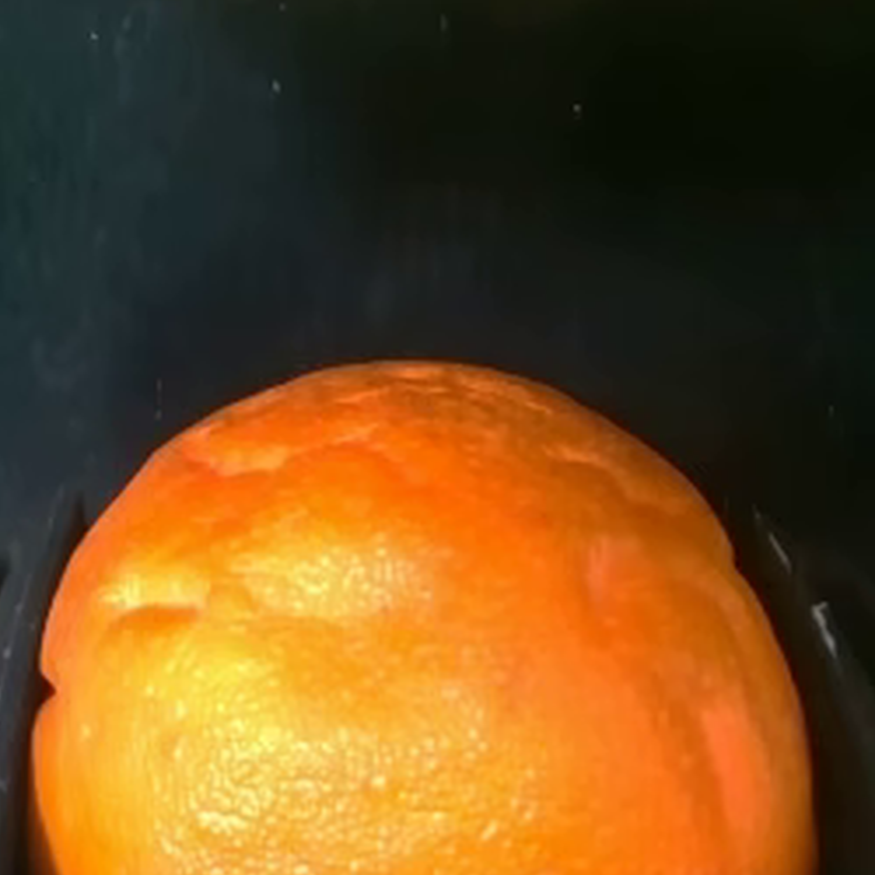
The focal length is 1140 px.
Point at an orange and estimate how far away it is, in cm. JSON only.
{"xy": [428, 764], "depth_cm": 7.6}
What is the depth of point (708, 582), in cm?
9.0
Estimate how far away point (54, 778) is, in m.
0.087
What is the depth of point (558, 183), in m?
0.118
